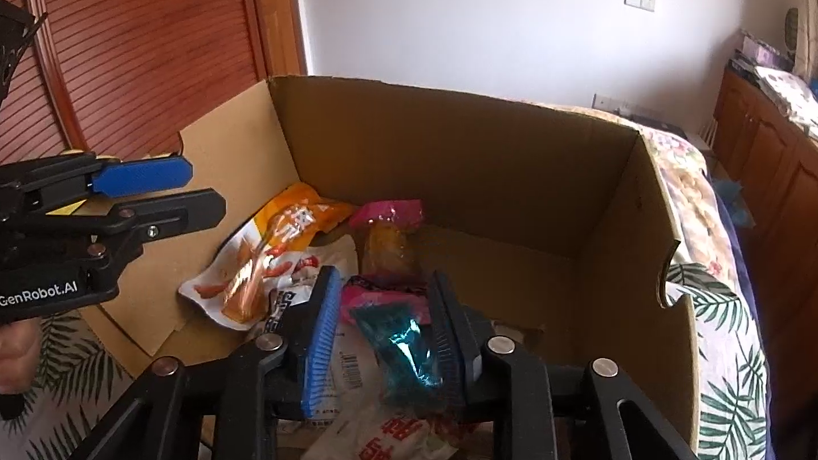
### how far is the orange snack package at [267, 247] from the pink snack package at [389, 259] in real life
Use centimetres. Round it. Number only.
10

